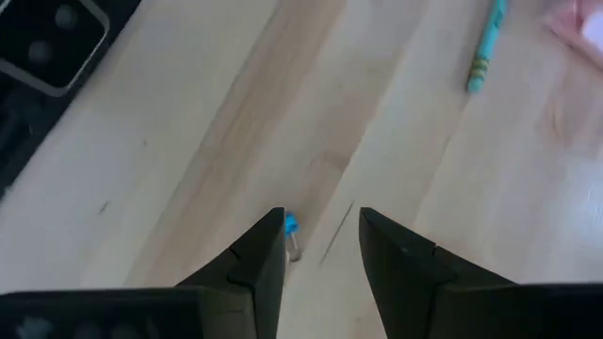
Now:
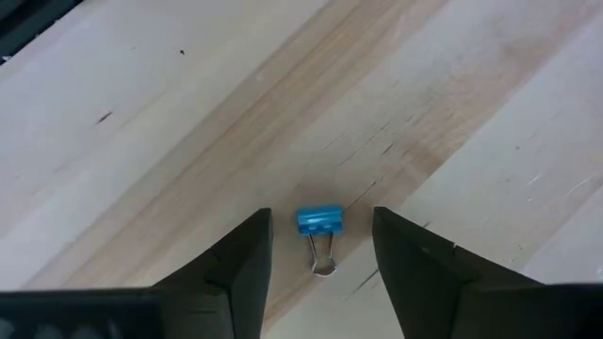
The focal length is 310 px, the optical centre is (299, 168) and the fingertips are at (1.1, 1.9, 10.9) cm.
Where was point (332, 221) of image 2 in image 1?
[293, 225]
